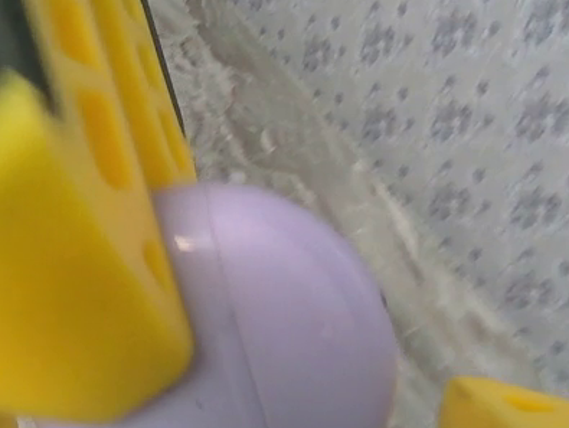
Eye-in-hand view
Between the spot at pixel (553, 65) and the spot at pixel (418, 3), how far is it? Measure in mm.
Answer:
144 mm
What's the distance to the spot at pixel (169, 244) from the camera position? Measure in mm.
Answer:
65 mm
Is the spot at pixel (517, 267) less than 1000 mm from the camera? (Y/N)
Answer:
Y
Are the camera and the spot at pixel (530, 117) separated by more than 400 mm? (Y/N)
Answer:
Y
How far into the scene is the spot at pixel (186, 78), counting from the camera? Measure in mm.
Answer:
600 mm
